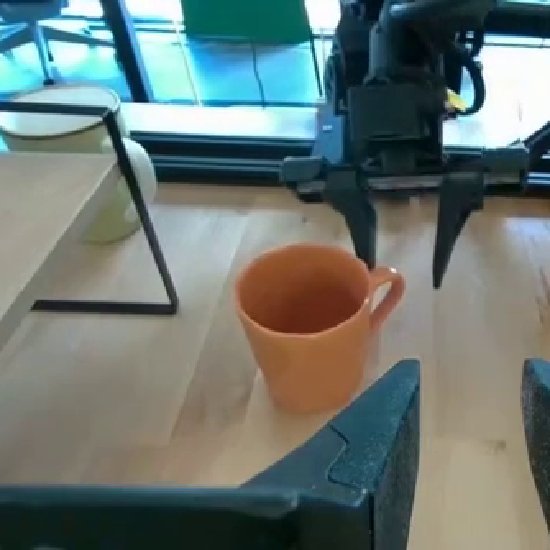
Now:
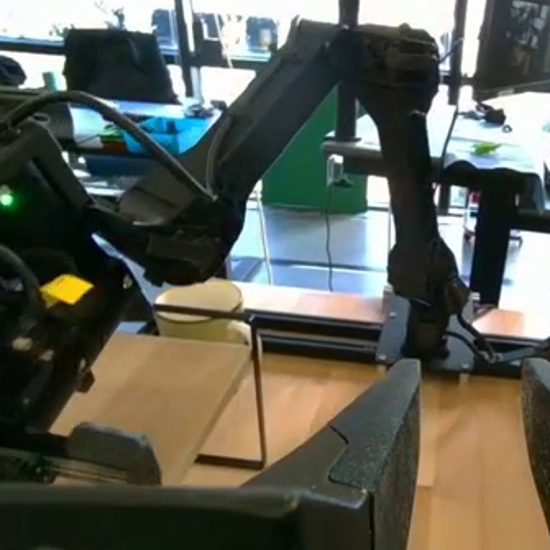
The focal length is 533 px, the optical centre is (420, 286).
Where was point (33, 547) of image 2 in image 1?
on the gripper
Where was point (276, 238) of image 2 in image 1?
[206, 77]
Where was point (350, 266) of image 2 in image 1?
[291, 102]
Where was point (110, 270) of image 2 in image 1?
moved
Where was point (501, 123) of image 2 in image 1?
out of view
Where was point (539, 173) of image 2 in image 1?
out of view
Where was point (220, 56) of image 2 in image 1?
out of view
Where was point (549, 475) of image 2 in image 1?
on the gripper
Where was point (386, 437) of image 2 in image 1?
on the gripper
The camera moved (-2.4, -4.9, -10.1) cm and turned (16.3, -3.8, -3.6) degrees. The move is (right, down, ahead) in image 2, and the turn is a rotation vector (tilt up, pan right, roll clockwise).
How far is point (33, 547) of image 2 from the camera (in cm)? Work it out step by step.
In image 1: it moves with the camera, so can't triangulate
Estimated depth ≈ 3.6 cm
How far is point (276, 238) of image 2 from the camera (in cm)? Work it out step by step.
In image 1: (206, 77)
Lens distortion: small
With the camera's turn undone = (206, 77) rotated by (-16.3, 3.8, 3.6) degrees = (267, 230)
Disparity in x = 267 - 276 = -9 px, too small to triangulate
Estimated depth ≈ 289.8 cm
